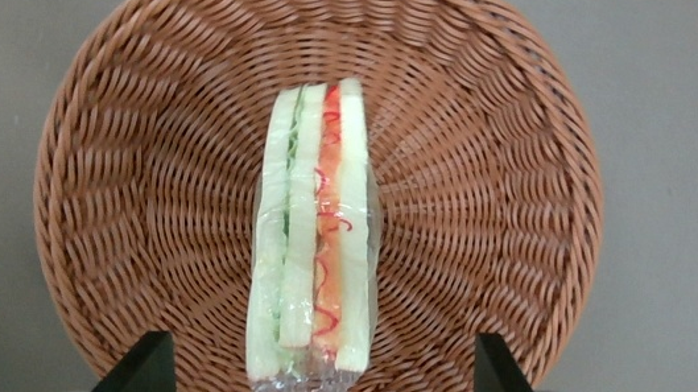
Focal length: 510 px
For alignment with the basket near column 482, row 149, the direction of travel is right.
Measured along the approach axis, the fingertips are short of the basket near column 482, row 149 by 15 centimeters.
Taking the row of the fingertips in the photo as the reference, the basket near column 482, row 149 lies above it.
